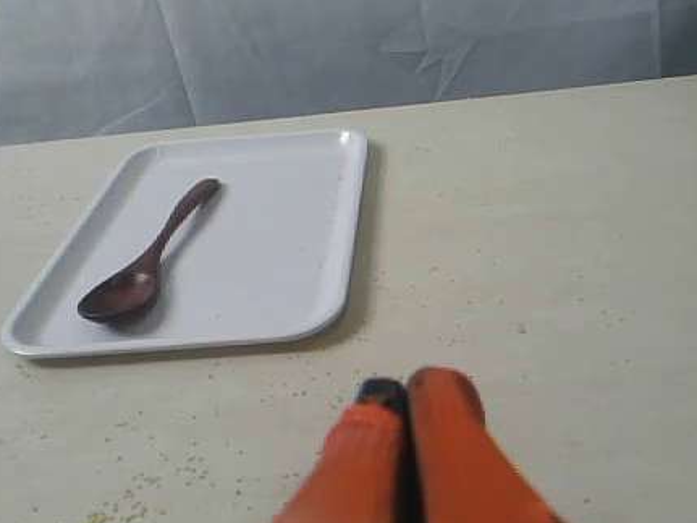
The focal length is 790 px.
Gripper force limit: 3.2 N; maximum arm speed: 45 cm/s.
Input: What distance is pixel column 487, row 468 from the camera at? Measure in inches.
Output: approximately 3.5 inches
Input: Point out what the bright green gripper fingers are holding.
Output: The gripper fingers are orange-red rather than green, and they don't appear to be holding anything.
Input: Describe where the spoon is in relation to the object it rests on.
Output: The spoon is lying on a white tray.
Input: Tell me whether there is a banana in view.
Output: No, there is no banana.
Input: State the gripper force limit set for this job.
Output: 3.2 N
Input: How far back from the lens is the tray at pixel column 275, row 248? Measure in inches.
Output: approximately 20.2 inches
